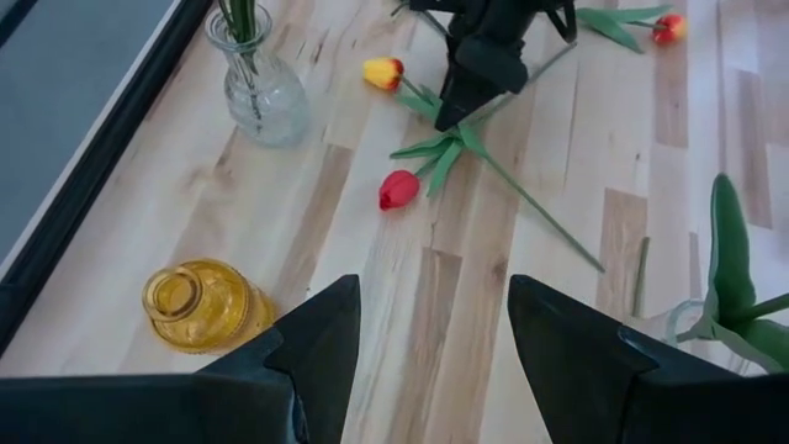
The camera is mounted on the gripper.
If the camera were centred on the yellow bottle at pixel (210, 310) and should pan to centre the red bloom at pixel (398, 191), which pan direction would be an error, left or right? left
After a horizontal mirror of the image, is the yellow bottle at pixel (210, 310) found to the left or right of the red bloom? right
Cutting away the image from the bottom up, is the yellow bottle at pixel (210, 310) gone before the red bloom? yes
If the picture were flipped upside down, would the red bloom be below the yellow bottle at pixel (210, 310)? yes
